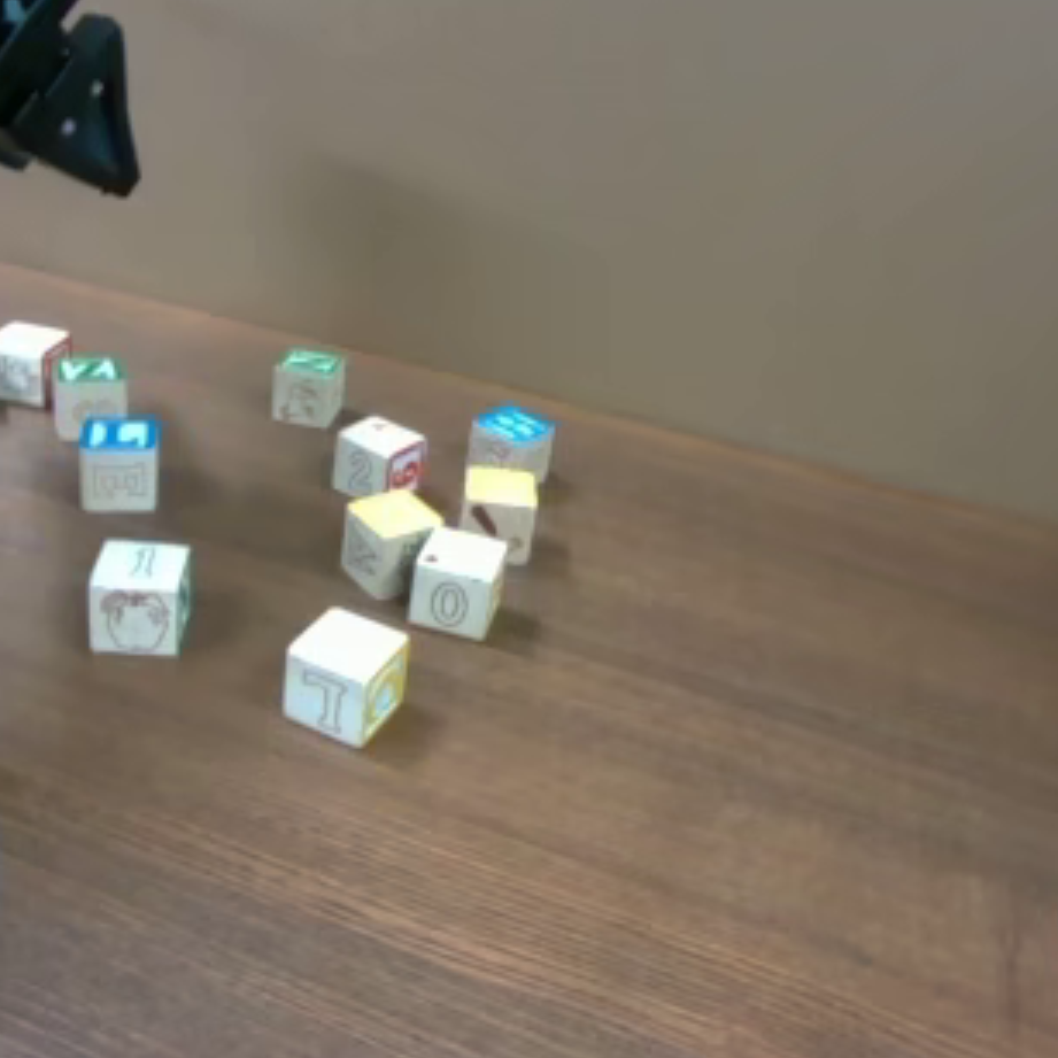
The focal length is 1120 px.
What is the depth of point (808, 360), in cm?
60.3
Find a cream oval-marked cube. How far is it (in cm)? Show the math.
Pixel: (346, 677)
Edge pixels: (287, 653), (402, 699)
Size in the image = √((402 - 287)² + (699 - 653)²) = 124 px
Actual size ≈ 4.1 cm
Depth = focal length · actual size / size in the image = 1120 · 4.1 / 124 = 37.0 cm
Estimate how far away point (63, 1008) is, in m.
0.270
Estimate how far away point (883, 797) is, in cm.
38.0
